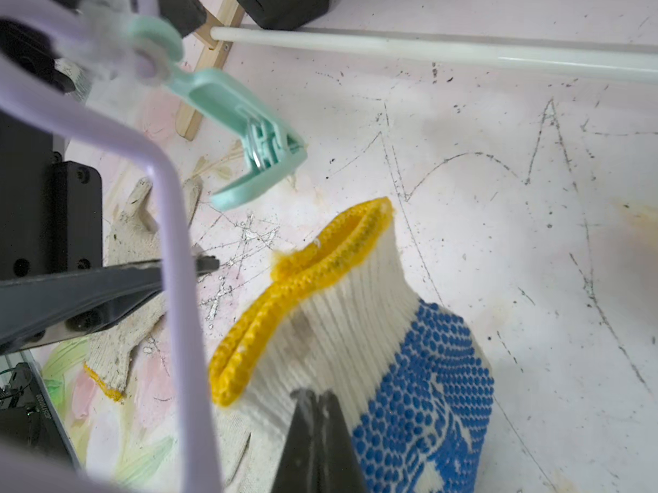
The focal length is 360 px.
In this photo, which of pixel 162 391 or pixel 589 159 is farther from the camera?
pixel 162 391

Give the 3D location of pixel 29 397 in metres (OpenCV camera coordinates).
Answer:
(-0.380, 0.177, 0.458)

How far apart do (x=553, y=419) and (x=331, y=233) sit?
162mm

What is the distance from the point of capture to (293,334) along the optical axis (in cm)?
9.4

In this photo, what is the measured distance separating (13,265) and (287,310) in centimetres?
12.2

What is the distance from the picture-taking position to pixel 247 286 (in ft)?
1.03

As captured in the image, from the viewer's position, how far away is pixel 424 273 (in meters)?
0.24

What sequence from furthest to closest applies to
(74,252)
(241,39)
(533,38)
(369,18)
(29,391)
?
1. (29,391)
2. (241,39)
3. (369,18)
4. (533,38)
5. (74,252)

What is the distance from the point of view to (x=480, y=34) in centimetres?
24.4

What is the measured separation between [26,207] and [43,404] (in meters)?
0.43

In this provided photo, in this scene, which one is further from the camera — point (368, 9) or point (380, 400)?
point (368, 9)

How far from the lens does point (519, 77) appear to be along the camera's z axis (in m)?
0.23

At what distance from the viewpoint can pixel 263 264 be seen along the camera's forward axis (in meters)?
0.31

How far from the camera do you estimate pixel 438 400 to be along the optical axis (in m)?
0.12

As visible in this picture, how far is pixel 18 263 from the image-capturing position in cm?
14.3

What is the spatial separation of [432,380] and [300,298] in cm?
5.6

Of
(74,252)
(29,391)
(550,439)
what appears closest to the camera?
(74,252)

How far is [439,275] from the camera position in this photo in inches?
9.20

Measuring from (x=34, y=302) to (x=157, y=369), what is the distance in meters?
0.28

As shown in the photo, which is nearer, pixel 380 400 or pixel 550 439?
pixel 380 400

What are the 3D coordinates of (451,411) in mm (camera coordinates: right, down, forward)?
(39, 49, 125)

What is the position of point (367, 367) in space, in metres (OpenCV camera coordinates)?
(0.010, 0.031, 0.105)

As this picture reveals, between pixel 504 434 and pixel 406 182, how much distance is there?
0.15 m
